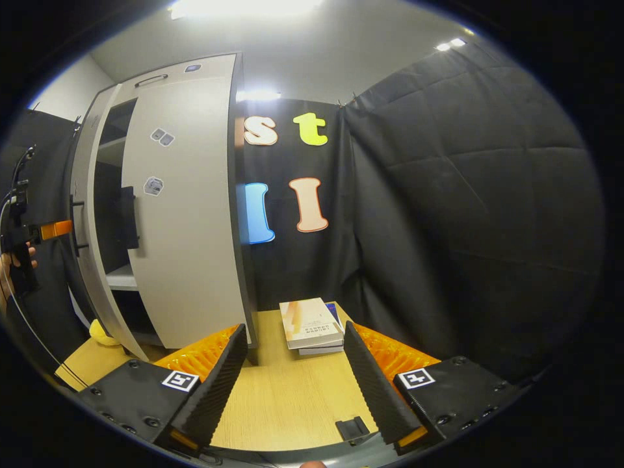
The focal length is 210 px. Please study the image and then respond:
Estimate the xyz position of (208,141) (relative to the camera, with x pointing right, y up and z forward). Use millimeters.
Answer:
(-225, 240, 382)

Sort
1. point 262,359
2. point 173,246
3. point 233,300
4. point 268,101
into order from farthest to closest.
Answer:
point 268,101
point 262,359
point 233,300
point 173,246

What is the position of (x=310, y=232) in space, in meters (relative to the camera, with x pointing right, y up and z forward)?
(-0.008, 0.010, 1.094)

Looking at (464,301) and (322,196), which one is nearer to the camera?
(464,301)

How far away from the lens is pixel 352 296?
1180mm

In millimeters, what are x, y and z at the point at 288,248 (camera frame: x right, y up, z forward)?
(-120, -85, 1046)

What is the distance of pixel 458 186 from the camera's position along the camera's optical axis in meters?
0.594

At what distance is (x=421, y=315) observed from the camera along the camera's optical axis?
30.50 inches

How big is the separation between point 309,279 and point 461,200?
2.814 ft

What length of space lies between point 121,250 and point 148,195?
0.472 metres

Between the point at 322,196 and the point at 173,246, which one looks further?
the point at 322,196

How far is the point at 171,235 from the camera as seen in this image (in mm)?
381

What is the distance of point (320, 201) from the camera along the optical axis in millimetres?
1123

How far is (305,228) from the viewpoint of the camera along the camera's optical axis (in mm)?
1082

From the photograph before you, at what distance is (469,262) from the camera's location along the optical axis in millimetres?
584

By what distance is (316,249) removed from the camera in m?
1.113

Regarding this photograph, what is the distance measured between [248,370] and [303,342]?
0.210m

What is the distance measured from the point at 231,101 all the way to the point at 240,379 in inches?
34.52

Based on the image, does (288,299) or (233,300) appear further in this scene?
(288,299)

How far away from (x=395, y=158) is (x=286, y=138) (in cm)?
60.7

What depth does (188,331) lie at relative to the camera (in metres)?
0.427

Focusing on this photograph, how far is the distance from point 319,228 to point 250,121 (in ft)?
2.601

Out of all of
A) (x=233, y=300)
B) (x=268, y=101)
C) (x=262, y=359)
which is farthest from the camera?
(x=268, y=101)
